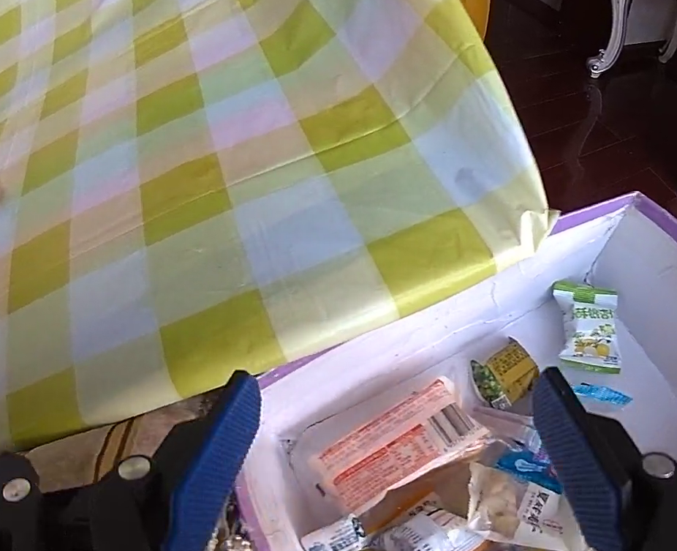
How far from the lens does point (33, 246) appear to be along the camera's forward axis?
0.26 meters

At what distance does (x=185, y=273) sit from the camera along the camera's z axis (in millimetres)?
232

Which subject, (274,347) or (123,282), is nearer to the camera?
(274,347)

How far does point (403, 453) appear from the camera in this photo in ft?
0.83

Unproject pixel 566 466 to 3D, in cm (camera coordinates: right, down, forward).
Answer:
(4.9, 4.3, 8.3)

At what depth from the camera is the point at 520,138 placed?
0.22 metres

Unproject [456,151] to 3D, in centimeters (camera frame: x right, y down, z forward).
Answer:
(6.7, -7.2, 24.8)

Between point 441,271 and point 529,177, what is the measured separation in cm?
7.3

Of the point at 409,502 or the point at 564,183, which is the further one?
the point at 564,183

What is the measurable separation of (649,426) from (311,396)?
0.26 meters

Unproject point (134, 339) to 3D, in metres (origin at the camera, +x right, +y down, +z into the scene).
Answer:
(-0.106, 0.033, 0.215)

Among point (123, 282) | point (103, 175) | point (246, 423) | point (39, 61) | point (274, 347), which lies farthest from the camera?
point (39, 61)

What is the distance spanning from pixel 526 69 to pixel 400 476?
145.9cm

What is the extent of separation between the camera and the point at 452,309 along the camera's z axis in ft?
0.93

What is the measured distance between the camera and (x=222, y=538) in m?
0.17

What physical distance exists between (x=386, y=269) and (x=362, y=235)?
0.93 inches

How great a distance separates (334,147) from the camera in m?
0.27

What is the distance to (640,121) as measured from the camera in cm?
113.0

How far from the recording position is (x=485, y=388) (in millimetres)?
301

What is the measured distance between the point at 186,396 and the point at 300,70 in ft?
0.78

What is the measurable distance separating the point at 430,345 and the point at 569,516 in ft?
0.50

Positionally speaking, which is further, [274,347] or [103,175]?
[103,175]

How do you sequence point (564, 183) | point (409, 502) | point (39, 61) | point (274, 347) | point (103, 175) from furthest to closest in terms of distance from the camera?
point (564, 183)
point (39, 61)
point (103, 175)
point (409, 502)
point (274, 347)
